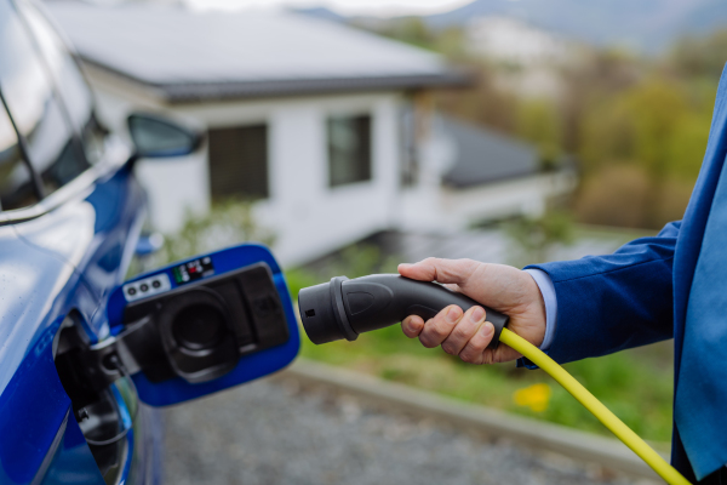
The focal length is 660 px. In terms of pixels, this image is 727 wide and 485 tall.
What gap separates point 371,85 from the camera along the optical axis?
36.8 feet

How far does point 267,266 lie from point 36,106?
3.21ft

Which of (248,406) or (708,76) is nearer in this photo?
(248,406)

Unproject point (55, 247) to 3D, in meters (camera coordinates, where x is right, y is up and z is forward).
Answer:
(-0.60, -0.01, 1.28)

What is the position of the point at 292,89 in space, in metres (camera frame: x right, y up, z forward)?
(-1.06, 2.30, 9.88)

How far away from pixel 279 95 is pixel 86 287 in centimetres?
873

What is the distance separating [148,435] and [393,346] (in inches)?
139

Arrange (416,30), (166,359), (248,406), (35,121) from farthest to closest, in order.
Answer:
(416,30)
(248,406)
(35,121)
(166,359)

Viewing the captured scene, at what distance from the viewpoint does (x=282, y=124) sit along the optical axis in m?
10.4

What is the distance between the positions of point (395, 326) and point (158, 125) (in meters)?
2.68

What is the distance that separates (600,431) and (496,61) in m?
27.2

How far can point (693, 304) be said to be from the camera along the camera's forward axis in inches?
43.6

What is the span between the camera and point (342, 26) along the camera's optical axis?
1698cm

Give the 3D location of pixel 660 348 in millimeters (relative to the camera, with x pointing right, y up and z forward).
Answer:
(2945, -1049, 6516)

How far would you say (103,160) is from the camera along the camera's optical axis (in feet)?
8.09

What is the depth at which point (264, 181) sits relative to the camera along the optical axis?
1041 centimetres

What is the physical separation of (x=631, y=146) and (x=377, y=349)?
2160 cm

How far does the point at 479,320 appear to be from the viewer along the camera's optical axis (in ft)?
4.12

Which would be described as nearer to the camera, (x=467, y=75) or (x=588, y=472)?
(x=588, y=472)

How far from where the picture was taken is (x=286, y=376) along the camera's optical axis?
440 cm

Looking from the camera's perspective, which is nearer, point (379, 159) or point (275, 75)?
point (275, 75)

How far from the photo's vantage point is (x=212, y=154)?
9.54 m

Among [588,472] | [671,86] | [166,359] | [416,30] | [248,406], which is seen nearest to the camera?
[166,359]
